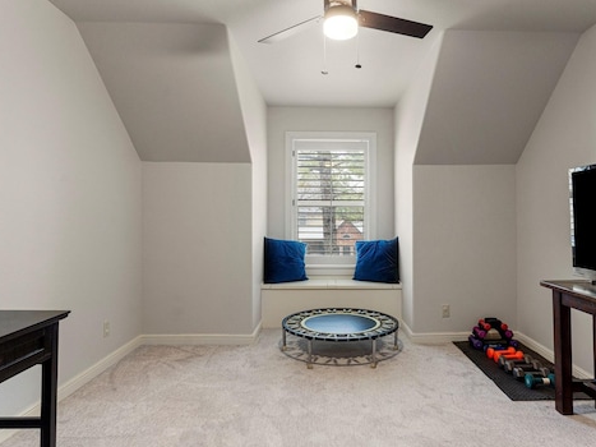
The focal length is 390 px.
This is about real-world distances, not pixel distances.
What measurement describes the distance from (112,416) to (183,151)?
2130 millimetres

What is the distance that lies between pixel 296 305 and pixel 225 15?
2.71 m

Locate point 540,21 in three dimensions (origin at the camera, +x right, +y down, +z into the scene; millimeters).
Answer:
(1597, -1335, 2391)

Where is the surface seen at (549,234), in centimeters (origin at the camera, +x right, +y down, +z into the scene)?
(200, 9, 289)

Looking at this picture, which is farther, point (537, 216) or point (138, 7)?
point (537, 216)

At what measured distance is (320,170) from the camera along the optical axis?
4.66 m

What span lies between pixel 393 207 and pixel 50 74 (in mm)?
3357

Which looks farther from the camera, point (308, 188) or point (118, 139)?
point (308, 188)

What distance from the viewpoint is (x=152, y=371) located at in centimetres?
308

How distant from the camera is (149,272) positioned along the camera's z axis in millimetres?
3723

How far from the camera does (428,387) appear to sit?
2567 mm

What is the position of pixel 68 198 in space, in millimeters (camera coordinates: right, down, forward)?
(-1475, -164, 2710)

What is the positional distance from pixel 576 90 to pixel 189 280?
3491 millimetres

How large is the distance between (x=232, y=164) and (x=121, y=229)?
1.07 m

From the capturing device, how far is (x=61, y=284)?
267cm

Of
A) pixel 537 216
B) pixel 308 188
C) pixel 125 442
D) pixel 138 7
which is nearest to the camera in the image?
pixel 125 442

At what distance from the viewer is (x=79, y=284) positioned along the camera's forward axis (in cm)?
285

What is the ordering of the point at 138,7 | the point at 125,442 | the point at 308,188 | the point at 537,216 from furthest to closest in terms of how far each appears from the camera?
1. the point at 308,188
2. the point at 537,216
3. the point at 138,7
4. the point at 125,442

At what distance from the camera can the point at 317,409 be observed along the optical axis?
2.35 metres

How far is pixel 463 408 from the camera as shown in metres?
2.26

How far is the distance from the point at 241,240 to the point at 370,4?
2.23 metres

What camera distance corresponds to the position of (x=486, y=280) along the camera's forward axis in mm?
3478

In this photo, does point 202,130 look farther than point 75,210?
Yes
